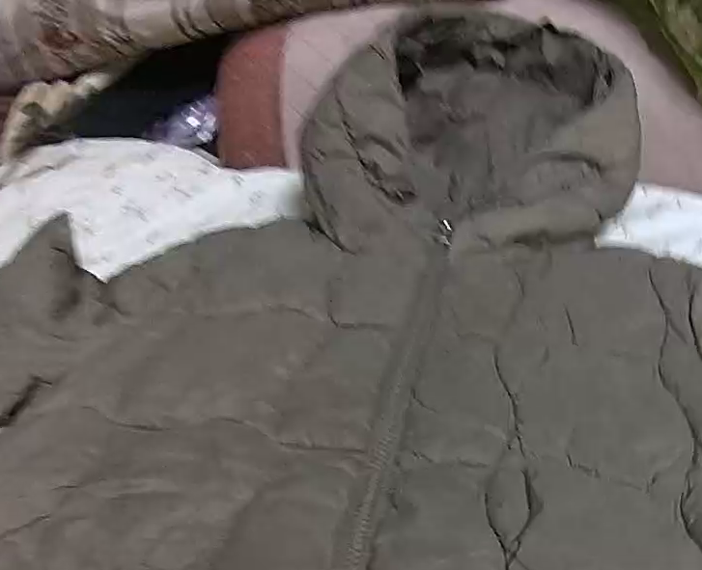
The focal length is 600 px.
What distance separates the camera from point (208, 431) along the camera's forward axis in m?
0.289

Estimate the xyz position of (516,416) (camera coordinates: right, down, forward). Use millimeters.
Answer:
(83, 65, 285)

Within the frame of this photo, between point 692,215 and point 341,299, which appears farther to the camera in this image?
point 692,215

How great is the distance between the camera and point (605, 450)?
10.15 inches

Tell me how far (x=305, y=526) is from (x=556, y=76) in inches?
17.38

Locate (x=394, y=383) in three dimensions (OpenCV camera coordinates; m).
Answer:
(0.023, 0.052, 0.312)

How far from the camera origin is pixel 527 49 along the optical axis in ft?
1.662

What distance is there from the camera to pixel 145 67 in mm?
734

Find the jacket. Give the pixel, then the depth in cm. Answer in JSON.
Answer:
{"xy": [412, 447], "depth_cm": 27.2}

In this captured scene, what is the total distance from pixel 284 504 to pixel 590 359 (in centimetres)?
18.9

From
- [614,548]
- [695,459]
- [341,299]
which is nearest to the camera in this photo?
[614,548]

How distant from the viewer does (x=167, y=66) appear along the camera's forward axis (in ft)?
2.403

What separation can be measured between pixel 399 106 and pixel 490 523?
324mm

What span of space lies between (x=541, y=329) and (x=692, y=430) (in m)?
0.111

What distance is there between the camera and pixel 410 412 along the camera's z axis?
0.292 m

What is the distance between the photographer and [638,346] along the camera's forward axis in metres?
0.322

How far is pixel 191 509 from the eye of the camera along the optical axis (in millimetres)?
247

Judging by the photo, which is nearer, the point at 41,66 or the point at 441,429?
the point at 441,429
